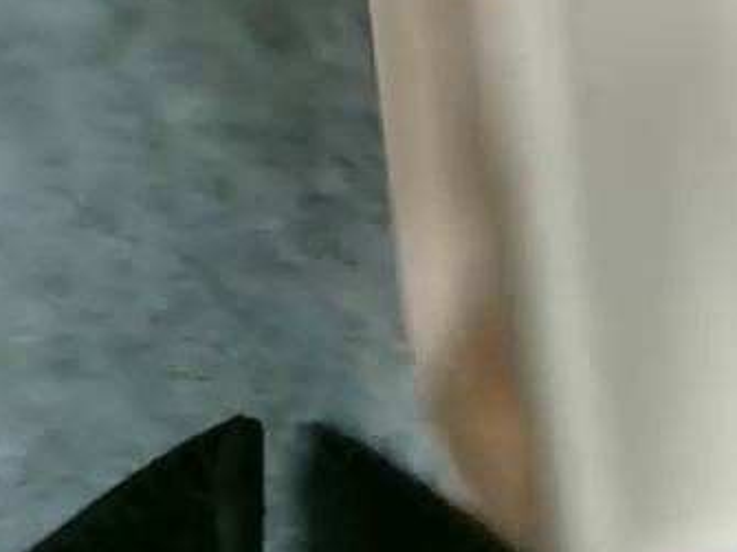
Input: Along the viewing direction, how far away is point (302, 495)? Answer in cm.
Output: 16.0
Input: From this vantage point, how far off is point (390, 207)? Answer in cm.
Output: 15.6
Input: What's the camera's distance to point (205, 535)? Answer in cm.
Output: 11.1
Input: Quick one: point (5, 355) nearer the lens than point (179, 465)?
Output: no
